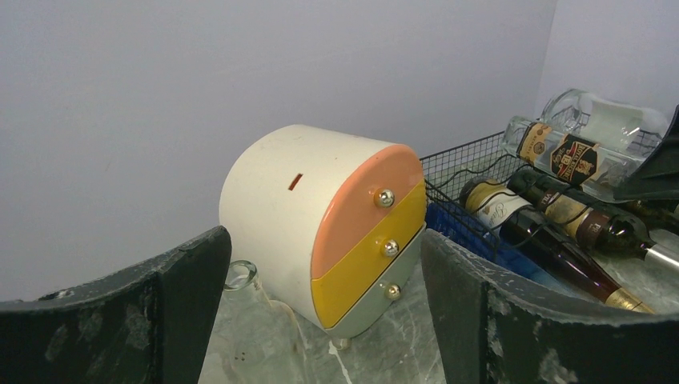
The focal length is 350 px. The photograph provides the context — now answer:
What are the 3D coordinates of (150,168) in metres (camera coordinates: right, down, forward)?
(-0.297, -0.041, 0.544)

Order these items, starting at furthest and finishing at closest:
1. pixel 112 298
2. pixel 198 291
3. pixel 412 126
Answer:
pixel 412 126
pixel 198 291
pixel 112 298

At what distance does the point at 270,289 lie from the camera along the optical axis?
41.3 centimetres

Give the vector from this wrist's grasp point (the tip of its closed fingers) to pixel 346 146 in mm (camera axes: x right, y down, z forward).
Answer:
(15, -72, 246)

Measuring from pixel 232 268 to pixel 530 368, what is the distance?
22.1 cm

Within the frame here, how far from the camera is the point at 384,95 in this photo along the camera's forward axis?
644 millimetres

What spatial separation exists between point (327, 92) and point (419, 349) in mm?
426

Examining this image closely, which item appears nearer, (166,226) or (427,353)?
(427,353)

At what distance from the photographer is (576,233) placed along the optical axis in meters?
0.516

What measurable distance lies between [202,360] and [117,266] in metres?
0.593

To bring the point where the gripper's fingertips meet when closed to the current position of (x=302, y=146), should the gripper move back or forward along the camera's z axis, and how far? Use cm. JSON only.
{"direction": "forward", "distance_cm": 26.1}

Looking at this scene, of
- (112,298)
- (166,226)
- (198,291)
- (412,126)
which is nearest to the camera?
(112,298)

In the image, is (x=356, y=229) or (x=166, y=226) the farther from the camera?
(x=166, y=226)

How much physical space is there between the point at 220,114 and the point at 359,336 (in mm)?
395

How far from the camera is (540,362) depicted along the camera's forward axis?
61 millimetres

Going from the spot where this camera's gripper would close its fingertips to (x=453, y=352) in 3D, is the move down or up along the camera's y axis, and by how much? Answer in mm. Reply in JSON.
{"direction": "down", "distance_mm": 32}

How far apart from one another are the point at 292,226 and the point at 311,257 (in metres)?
0.037

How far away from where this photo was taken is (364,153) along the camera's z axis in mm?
373

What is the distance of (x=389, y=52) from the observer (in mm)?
608

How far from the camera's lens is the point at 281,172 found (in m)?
0.386

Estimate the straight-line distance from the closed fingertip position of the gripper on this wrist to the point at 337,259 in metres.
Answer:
0.212

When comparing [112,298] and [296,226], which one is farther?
[296,226]

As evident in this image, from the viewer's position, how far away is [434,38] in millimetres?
628

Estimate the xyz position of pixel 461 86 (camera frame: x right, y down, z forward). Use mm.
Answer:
(251, -220, 701)

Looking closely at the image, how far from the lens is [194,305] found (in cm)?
11.1

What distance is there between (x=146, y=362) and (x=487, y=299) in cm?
8.5

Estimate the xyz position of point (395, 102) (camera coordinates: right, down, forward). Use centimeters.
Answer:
(10.8, -17.6, 66.0)
